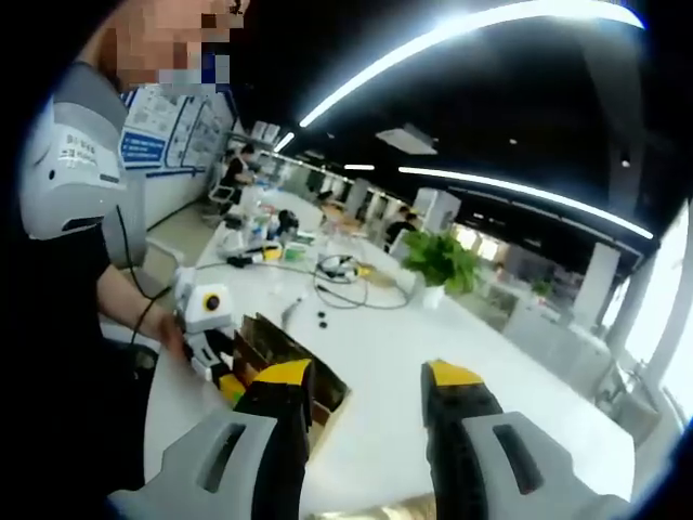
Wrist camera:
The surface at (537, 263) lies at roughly 420.8 cm from the camera.
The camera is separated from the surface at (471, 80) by 168.3 cm.
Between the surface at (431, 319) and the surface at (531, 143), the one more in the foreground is the surface at (431, 319).
